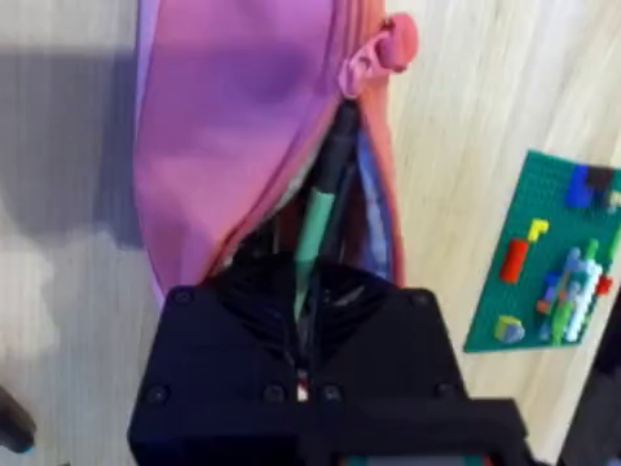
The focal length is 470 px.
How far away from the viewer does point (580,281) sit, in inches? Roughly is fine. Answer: 15 in
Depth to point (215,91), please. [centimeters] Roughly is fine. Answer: 17 cm
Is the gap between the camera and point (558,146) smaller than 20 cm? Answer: No
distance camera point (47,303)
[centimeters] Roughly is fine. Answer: 21 cm
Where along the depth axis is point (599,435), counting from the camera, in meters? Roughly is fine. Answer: 2.66 m
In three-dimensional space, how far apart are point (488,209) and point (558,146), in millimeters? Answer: 78 mm
